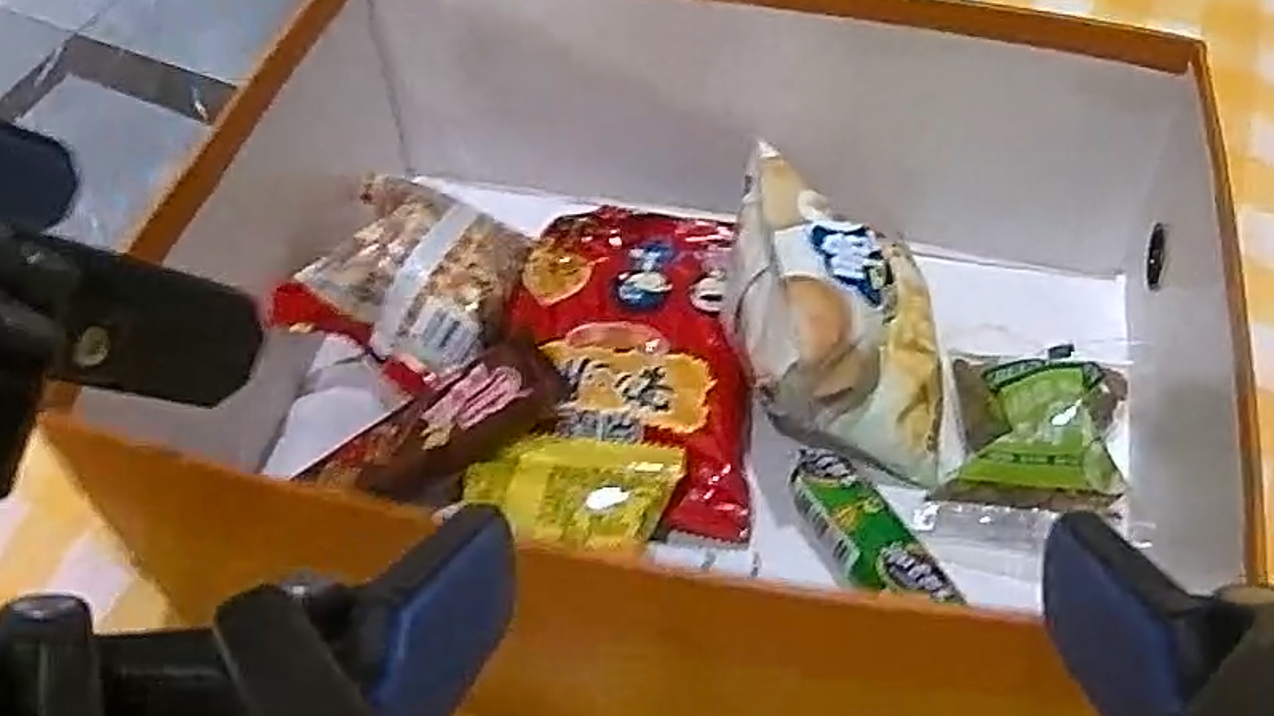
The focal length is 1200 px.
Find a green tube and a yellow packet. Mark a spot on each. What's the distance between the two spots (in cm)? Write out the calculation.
Green tube: at (875, 547), depth ≈ 34.3 cm
Yellow packet: at (571, 491), depth ≈ 34.5 cm
Difference in the image plane ≈ 9.1 cm
Depth difference = 34.5 - 34.3 = 0.2 cm
Distance = √(difference in the image plane² + depth difference²) = √(9.1² + 0.2²) = 9.1 cm
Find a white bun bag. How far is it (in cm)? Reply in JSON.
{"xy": [835, 339], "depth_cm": 34.3}
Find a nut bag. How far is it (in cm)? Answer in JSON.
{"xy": [419, 275], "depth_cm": 37.1}
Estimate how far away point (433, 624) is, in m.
0.104
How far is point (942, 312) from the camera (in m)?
0.435
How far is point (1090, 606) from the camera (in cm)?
11.2
